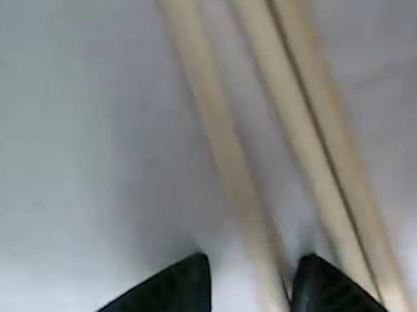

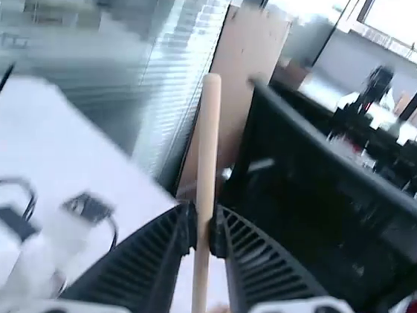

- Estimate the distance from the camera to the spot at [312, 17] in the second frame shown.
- 1.597 m
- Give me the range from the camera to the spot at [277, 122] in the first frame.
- 0.129 m
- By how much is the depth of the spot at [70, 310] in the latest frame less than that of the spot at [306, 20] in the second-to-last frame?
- 0.046 m
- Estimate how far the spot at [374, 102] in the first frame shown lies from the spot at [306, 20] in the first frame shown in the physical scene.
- 0.024 m
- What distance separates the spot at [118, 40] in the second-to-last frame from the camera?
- 0.123 m
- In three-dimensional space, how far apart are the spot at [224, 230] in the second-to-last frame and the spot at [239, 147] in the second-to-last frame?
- 0.021 m
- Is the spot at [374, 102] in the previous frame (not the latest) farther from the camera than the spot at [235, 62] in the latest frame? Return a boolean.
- false
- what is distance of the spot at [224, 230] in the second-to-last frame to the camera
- 0.136 m
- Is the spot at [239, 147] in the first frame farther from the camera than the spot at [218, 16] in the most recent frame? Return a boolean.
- false
